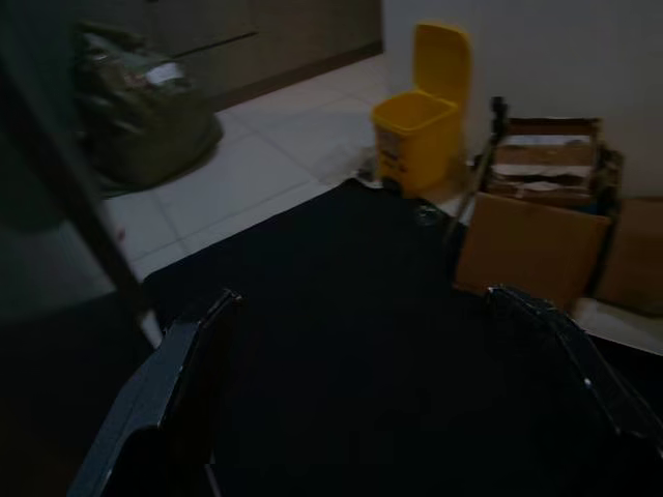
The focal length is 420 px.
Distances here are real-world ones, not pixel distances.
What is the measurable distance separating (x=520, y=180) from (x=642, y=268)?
28.0cm

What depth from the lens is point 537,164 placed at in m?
0.86

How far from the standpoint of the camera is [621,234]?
0.82m

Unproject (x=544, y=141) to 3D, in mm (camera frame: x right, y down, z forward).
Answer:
(440, -220, 898)

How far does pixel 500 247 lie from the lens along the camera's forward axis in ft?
3.03

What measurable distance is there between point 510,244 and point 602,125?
367mm

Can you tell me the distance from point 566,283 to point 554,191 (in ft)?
0.64

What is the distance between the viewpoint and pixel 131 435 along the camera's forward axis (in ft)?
0.21

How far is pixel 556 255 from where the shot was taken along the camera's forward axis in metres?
0.88

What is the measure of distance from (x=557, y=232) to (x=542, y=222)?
3.6 centimetres

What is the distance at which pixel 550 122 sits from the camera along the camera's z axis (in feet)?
3.13

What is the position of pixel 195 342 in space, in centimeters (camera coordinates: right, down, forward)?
(-2.7, 1.9, 8.2)

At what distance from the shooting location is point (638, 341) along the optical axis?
32.76 inches

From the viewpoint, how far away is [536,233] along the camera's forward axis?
2.892 feet

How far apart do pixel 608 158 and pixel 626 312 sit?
0.33m

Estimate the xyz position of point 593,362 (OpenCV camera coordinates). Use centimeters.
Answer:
(4.8, 2.2, 7.9)

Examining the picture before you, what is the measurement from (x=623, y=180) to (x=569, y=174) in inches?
9.86

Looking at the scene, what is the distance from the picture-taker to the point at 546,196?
33.82 inches
